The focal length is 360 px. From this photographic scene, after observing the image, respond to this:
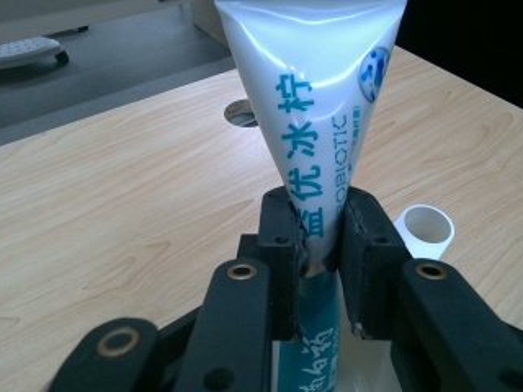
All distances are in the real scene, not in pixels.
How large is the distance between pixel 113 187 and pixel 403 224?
23.8cm

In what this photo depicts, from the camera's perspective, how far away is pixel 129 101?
4.879ft

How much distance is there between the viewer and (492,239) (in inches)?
10.12

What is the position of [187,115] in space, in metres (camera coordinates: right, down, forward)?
(-0.076, -0.083, 0.368)

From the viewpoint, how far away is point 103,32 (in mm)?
1932

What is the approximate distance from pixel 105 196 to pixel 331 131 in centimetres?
25.9

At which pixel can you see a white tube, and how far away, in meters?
(317, 105), 0.074 meters

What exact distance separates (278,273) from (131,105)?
352 mm

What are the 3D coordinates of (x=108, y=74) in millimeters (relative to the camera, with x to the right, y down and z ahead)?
(-687, -550, 1632)

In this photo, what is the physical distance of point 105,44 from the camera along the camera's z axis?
1.826 meters

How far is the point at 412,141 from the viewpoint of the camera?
0.334 m

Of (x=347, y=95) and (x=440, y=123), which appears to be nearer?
(x=347, y=95)

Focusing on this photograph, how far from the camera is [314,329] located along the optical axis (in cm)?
10.2

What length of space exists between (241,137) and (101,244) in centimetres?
15.4

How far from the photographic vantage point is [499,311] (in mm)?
220

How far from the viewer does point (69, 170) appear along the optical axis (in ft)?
1.032

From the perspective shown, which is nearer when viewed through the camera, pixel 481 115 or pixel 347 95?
pixel 347 95

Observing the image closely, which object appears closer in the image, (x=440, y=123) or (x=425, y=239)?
(x=425, y=239)
